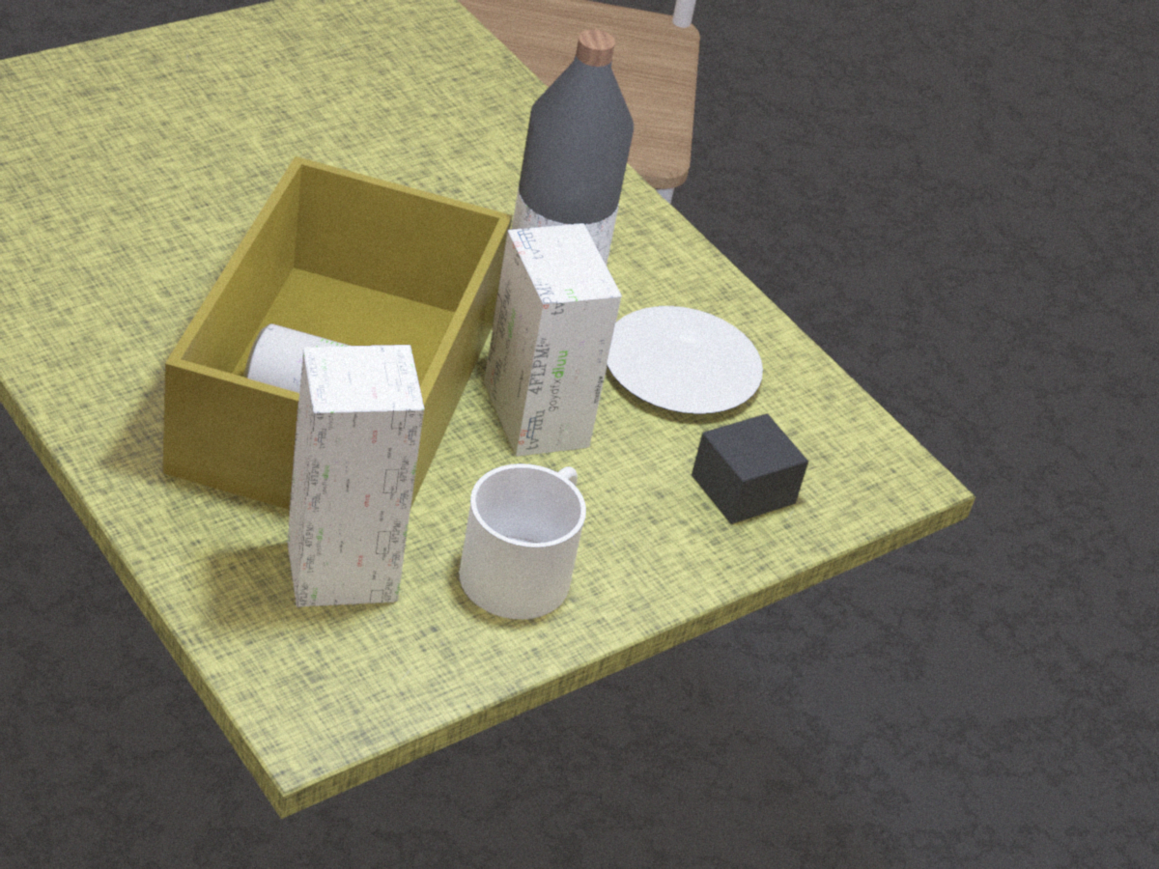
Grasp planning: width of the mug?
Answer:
0.09 meters
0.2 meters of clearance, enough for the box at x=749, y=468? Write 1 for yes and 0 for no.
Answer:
1
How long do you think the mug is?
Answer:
0.12 meters
